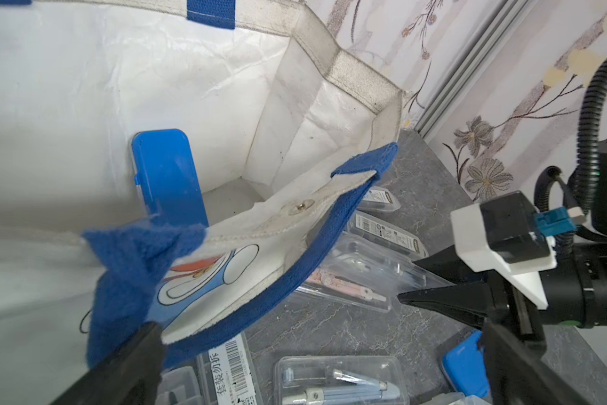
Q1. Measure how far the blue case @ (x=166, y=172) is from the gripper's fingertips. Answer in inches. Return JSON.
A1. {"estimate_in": 9.2}

